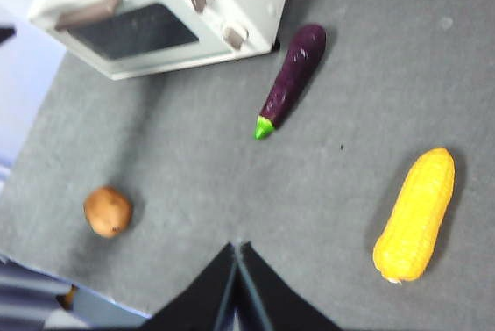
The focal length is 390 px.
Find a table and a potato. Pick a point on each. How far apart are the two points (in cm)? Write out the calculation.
Table: at (182, 194), depth ≈ 58.3 cm
Potato: at (109, 211), depth ≈ 58.0 cm
Gap in the image plane ≈ 11.0 cm
Depth gap = 58.3 - 58.0 = 0.3 cm
Total distance = √(gap in the image plane² + depth gap²) = √(11.0² + 0.3²) = 11.0 cm
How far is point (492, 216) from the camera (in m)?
0.358
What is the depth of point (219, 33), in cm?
53.2
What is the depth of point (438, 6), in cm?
46.6
